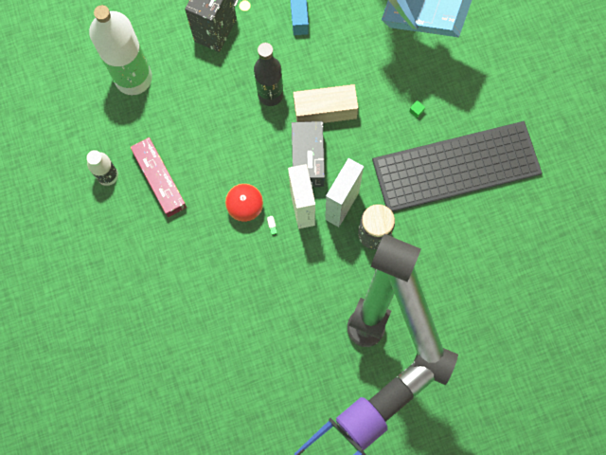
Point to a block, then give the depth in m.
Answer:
(326, 104), 1.919 m

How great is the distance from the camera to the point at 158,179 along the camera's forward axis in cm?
191.1

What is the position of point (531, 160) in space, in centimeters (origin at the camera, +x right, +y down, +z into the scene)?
(51.1, -14.9, 193.0)

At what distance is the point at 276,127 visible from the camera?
6.479 ft

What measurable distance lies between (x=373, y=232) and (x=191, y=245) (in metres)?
0.41

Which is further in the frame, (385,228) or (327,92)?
(327,92)

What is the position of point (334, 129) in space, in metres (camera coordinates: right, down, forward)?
(0.072, -0.224, 1.972)

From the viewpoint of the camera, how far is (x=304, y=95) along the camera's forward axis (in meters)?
1.93

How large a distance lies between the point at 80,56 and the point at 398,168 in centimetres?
78.8

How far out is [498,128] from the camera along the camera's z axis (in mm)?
1953

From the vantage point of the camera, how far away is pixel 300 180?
5.782ft

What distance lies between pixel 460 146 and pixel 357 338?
0.50 m

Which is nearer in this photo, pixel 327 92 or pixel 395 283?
pixel 395 283

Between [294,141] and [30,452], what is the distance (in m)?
0.86

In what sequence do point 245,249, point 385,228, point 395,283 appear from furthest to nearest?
point 245,249
point 385,228
point 395,283

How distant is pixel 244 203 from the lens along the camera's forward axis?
6.082 ft

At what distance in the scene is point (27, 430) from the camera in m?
1.81

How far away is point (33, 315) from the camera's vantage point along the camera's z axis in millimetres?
1875
